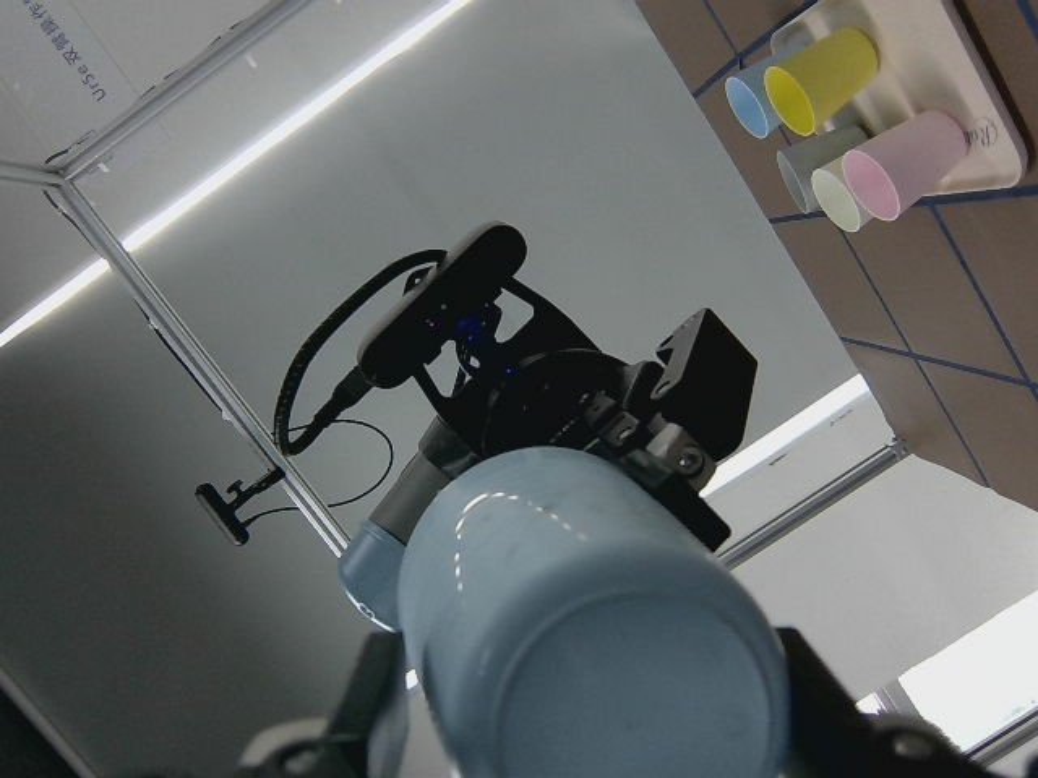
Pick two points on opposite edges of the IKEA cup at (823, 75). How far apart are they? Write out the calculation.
Actual span ≈ 6.5 cm
Opposite edges: (808, 47), (841, 107)
Span in the image = √((841 − 808)² + (107 − 47)²) = 68 px
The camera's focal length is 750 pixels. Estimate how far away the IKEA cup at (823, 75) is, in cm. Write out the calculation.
Distance from the camera = focal length × actual span ÷ span in the image = 750 × 6.5 ÷ 68 = 71.7 cm
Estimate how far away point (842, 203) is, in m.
0.768
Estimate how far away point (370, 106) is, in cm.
235.6
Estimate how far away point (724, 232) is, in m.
2.435
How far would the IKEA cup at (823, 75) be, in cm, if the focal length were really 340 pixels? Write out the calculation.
Distance from the camera = focal length × actual span ÷ span in the image = 340 × 6.5 ÷ 68 = 32.5 cm
